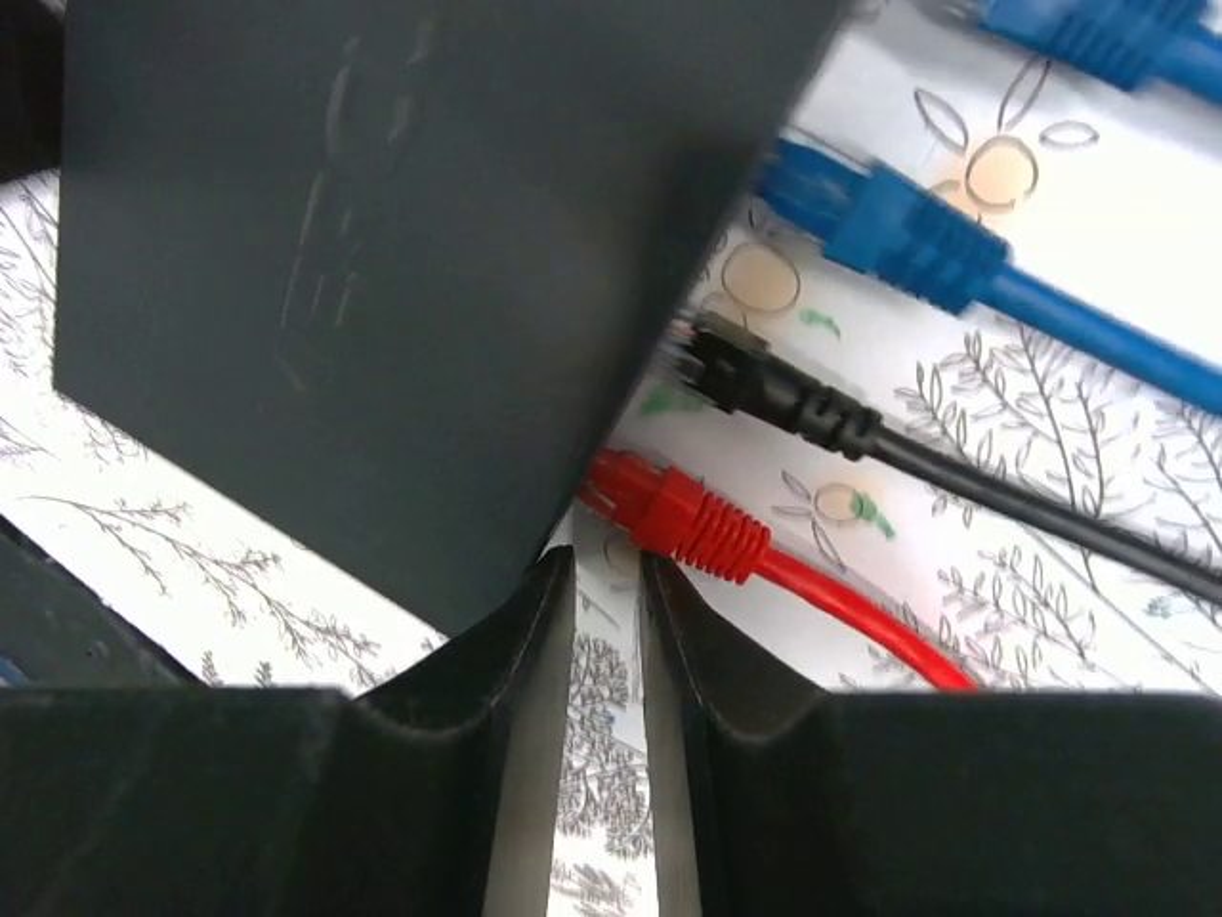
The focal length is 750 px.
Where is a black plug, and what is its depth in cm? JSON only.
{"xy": [764, 388], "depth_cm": 12.1}
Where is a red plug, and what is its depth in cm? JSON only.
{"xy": [673, 518], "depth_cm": 13.2}
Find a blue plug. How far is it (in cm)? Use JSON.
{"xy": [898, 228], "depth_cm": 10.0}
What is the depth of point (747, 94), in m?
0.092
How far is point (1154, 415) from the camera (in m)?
0.113
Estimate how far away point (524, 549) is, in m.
0.128
